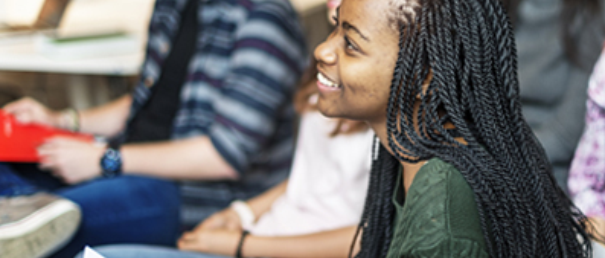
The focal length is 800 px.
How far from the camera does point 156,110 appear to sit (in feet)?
6.39

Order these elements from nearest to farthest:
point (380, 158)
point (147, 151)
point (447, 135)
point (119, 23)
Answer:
point (447, 135), point (380, 158), point (147, 151), point (119, 23)

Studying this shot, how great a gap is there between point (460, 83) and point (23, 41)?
1962 millimetres

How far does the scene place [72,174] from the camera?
182 centimetres

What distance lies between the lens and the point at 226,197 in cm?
181

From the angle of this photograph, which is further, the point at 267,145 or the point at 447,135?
the point at 267,145

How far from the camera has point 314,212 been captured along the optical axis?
4.99 feet

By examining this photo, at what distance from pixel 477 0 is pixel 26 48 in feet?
6.13

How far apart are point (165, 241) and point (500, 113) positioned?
103 centimetres

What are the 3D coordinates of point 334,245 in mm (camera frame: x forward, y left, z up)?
(1389, -56, -202)

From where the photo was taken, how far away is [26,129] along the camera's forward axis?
6.02 ft

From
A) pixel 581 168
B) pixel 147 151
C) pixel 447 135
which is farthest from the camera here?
pixel 147 151

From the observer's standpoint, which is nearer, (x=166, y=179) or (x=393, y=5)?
(x=393, y=5)

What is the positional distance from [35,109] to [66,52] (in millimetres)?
336

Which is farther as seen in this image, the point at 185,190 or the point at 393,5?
the point at 185,190

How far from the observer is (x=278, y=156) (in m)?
1.87

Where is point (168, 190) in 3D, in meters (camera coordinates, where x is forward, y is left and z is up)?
(1.79, 0.30, -0.13)

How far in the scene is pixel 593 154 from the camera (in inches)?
56.6

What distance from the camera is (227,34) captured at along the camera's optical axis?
1795 mm

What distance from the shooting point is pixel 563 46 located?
1.76 meters

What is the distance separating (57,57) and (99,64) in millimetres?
157

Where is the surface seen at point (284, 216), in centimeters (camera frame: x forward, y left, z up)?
(156, 4, -17)

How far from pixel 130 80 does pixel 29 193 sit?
179cm
